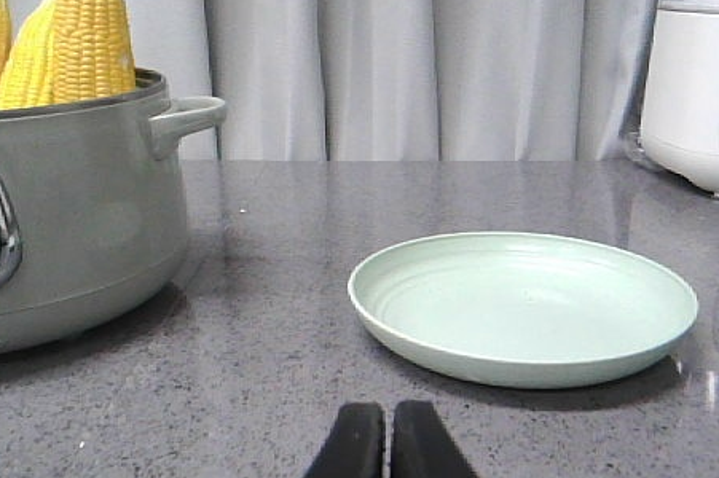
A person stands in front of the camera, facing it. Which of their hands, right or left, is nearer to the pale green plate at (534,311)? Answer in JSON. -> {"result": "left"}
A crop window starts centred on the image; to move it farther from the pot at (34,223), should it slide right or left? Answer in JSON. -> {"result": "right"}
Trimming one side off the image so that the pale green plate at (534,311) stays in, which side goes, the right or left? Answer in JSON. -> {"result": "left"}
